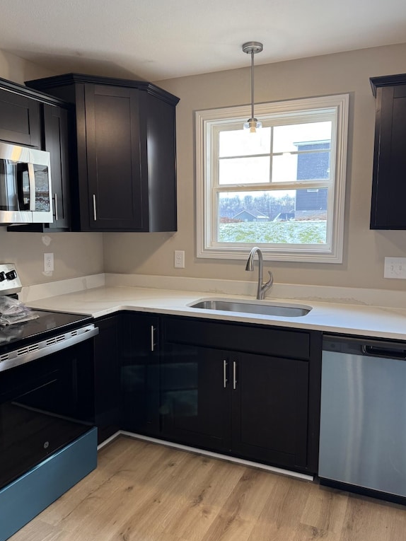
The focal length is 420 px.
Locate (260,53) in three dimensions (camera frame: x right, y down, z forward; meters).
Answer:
(0.35, -1.30, 2.51)

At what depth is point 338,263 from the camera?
8.53 feet

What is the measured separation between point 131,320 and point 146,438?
0.77m

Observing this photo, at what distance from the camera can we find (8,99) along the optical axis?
7.10 ft

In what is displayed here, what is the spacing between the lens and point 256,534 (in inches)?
73.9

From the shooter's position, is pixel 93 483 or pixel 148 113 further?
pixel 148 113

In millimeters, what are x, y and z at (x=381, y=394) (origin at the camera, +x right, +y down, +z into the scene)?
(856, 597, 1989)

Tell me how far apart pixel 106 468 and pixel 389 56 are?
9.33ft

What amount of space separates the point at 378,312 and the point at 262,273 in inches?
31.0

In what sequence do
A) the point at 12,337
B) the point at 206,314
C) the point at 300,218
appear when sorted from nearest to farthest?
the point at 12,337, the point at 206,314, the point at 300,218

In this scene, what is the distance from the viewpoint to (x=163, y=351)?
2.51 metres

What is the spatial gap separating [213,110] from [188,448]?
220cm

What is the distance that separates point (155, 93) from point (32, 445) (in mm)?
2152

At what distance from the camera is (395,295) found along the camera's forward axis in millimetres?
2447

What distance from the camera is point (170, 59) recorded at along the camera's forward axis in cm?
261

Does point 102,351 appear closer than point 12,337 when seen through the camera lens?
No

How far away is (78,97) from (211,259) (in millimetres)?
1339

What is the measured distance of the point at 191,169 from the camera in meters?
2.99

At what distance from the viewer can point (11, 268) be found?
2.50m

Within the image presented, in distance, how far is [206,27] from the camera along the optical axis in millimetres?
2186

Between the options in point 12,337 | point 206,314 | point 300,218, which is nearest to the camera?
point 12,337

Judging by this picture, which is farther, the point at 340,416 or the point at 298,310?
the point at 298,310

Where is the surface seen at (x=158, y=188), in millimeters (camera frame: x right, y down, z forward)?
(-301, -550, 2815)
